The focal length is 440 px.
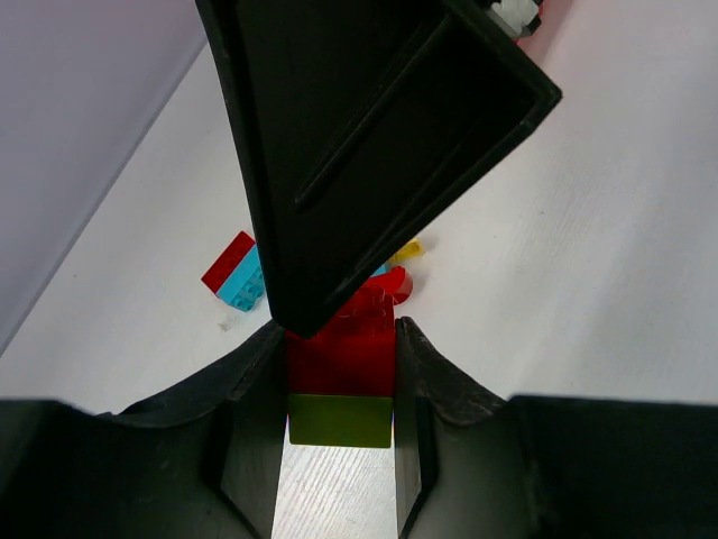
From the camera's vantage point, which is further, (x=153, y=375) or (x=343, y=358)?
(x=153, y=375)

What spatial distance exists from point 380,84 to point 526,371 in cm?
29.7

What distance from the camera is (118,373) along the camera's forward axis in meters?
0.452

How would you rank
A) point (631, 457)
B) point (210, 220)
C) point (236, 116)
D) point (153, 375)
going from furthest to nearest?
point (210, 220), point (153, 375), point (236, 116), point (631, 457)

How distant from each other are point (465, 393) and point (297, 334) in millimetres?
46

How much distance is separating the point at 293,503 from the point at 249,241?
233 mm

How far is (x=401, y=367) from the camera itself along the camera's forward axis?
9.8 centimetres

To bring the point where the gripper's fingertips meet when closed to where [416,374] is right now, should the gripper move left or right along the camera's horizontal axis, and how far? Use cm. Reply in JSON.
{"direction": "right", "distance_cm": 1.9}

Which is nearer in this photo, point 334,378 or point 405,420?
point 405,420

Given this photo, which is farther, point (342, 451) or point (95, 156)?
point (95, 156)

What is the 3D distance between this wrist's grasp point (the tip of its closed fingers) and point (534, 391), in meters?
0.235

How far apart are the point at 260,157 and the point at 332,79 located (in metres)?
0.021

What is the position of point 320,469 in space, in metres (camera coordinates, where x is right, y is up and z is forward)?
(-0.028, -0.158, 0.357)

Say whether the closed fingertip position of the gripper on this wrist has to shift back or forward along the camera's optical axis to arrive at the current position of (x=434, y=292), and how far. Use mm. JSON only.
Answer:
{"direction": "forward", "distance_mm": 223}

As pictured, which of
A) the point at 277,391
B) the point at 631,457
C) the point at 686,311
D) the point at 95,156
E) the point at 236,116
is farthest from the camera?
the point at 95,156

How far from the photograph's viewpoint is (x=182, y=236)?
48.1cm

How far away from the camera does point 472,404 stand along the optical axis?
0.252 feet

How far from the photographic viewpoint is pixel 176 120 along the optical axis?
0.544 meters

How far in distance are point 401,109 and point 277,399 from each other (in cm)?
7.7

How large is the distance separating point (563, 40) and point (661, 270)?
0.768ft

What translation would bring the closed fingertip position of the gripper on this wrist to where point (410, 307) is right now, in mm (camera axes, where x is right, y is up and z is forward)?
(53, -9, 225)

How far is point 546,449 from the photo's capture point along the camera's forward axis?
1.27 inches

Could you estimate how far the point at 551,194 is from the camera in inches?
14.41

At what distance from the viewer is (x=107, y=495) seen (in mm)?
44

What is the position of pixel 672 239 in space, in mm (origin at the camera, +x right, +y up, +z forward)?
(240, 28, 327)

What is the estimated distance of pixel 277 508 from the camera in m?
0.358

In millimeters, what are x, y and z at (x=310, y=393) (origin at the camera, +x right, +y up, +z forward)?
(-13, -34, 129)
